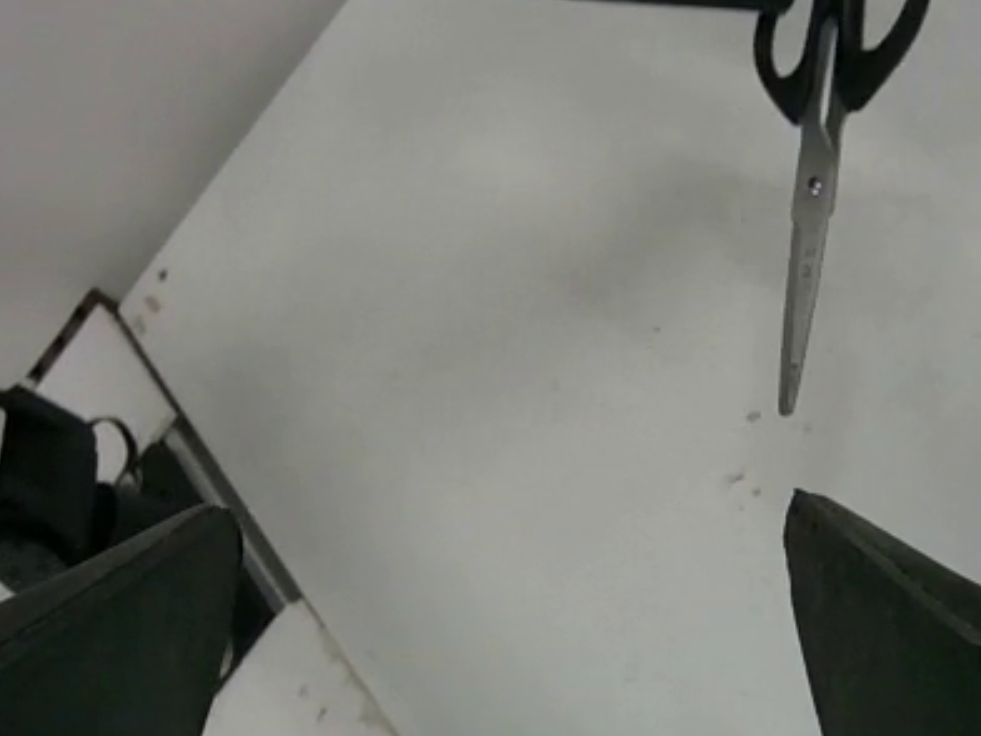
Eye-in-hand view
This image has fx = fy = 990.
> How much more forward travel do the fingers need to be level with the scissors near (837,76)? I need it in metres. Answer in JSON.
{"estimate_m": 0.19}
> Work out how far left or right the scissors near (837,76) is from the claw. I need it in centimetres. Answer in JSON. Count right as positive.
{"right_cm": 10}
